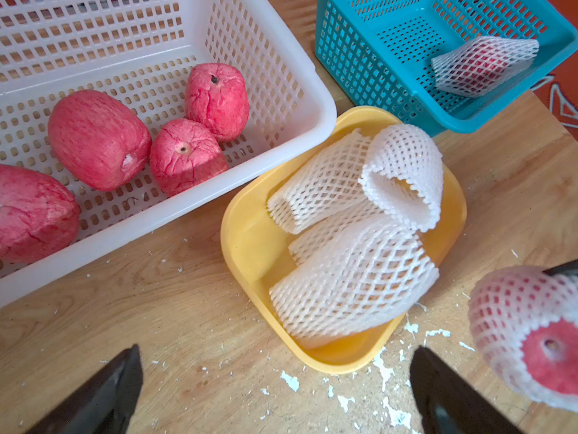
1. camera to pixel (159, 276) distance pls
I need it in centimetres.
Approximately 25.2 cm.
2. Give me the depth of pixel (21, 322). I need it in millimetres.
Approximately 214 mm.
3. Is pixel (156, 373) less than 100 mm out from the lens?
No.
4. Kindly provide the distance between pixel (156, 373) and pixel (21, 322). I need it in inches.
Approximately 4.6 in.
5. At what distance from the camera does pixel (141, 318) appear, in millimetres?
Approximately 238 mm.
